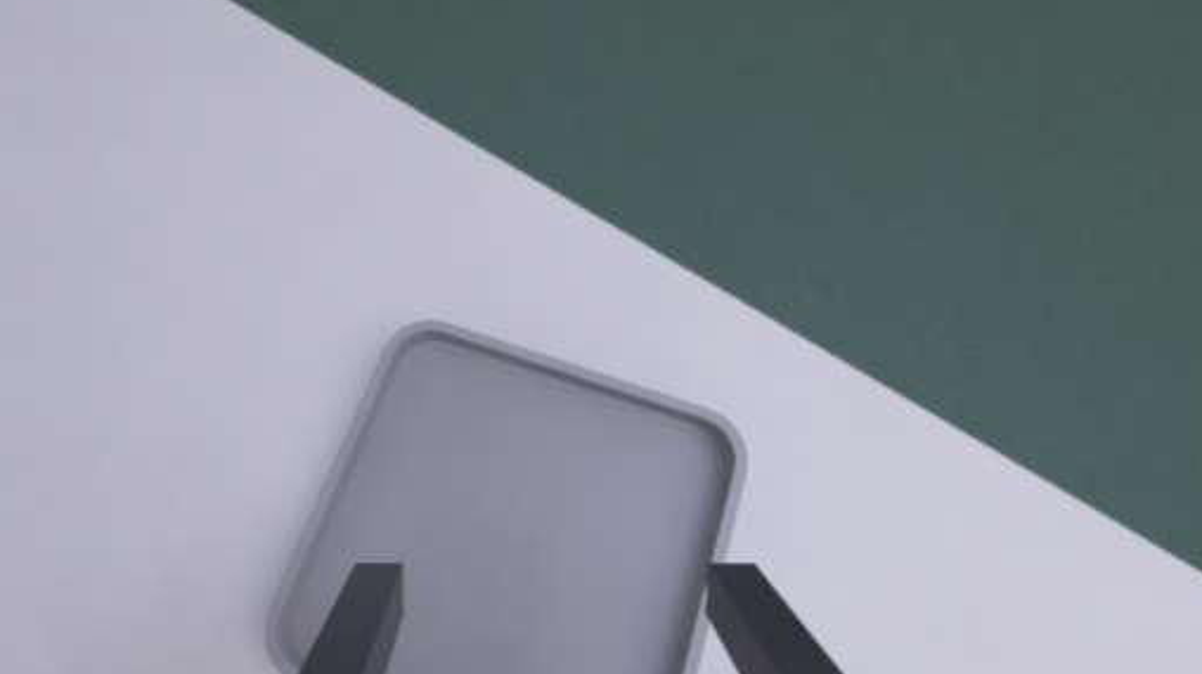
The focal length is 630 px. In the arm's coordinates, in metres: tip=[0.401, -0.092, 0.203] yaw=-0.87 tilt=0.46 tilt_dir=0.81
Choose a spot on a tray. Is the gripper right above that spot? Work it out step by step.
Tray: pixel (526, 561)
Where the gripper would land: (551, 570)
Offset right in the image ≈ -0.012 m
Offset up in the image ≈ 0.005 m
Image right, in the arm's axes = (cos(yaw), sin(yaw)) = (cos(-0.87), sin(-0.87)) = (0.645, -0.764)
Image up, in the arm's axes = (-sin(yaw), cos(yaw)) = (0.764, 0.645)
Move = offset right * image right + offset up * image up = -0.012 * (0.645, -0.764) + 0.005 * (0.764, 0.645) = (-0.004, 0.012) m
Goal = tip + move = (0.401, -0.092) + (-0.004, 0.012) = (0.397, -0.080) m
Distance to move = sqrt((-0.004)^2 + 0.012^2) = 0.013 m
Lined up (within 0.02 m)? 0.013 < 0.02, so yes
